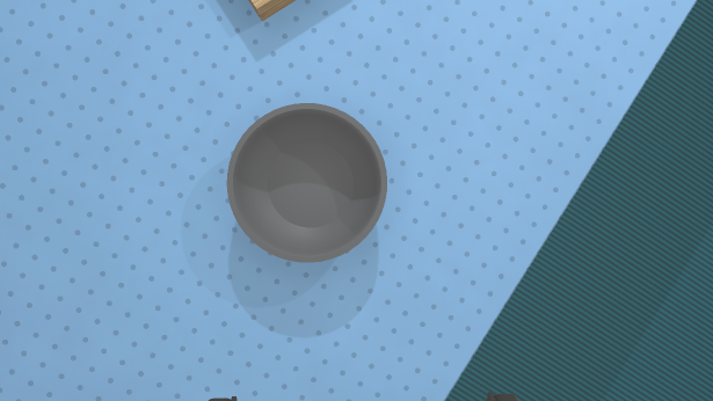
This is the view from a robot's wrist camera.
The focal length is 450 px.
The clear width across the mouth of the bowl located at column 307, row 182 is 110 millimetres.
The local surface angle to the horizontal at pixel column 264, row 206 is 40°.
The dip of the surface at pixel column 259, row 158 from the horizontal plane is 48°.
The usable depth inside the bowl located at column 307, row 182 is 35 millimetres.
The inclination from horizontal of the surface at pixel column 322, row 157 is 0°.
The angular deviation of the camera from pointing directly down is 2°.
